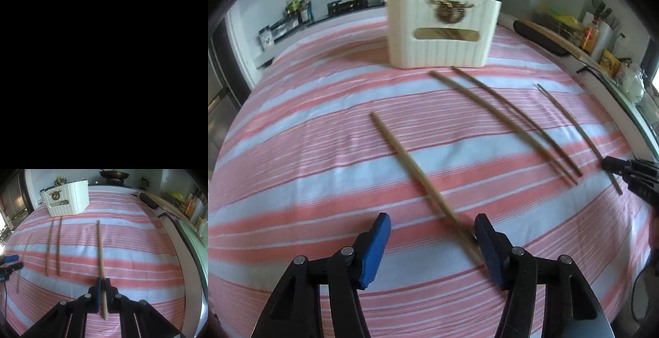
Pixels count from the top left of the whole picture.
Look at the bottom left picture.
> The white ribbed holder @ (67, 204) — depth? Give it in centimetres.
Maybe 20.6 cm.
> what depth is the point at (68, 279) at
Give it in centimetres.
Estimated at 12.9 cm.
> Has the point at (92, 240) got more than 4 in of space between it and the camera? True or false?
true
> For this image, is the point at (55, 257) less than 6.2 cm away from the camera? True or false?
false
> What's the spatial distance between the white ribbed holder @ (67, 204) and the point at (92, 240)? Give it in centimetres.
Estimated: 17.8 cm.
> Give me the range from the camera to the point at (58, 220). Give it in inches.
Around 9.1 in.
